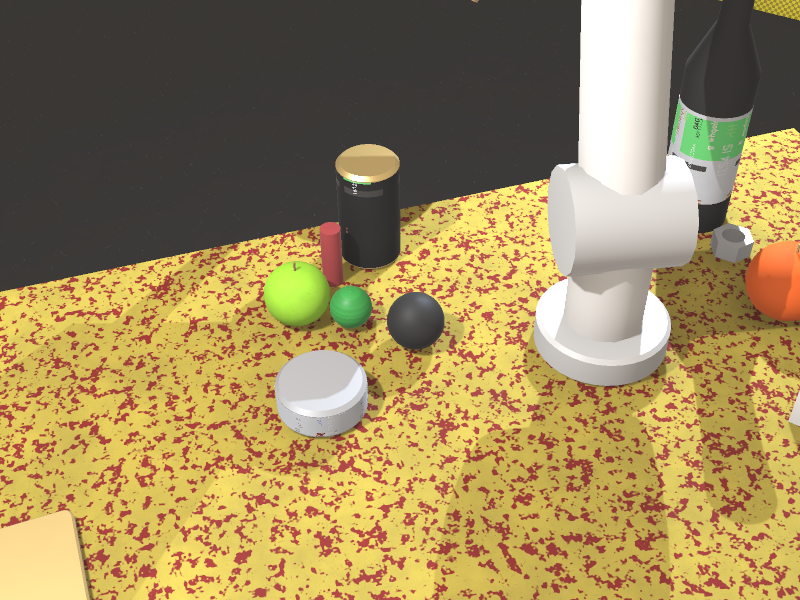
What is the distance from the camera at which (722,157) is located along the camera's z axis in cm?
111.0

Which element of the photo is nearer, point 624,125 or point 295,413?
point 624,125

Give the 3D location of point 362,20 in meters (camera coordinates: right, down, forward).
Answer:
(-0.126, -0.936, 3.524)

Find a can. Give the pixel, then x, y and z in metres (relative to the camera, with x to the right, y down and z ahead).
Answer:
(369, 205), at (-0.031, -0.096, 1.074)

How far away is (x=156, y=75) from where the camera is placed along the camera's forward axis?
326.8 cm

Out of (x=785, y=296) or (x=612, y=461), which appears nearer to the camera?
(x=612, y=461)

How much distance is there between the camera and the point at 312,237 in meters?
1.178

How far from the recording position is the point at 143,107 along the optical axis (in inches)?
123.24

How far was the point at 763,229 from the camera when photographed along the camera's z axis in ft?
3.878

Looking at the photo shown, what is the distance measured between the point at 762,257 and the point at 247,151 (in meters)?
2.098

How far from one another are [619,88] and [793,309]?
0.320m

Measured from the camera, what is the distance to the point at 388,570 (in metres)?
0.856

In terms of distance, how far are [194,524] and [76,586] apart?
4.21 inches

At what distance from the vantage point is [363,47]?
3388 millimetres

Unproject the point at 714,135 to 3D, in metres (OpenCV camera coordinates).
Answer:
(0.326, -0.171, 1.092)

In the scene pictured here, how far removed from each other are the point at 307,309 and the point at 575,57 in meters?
2.506

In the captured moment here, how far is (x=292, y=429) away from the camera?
962mm

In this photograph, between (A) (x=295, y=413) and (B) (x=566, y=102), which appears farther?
(B) (x=566, y=102)
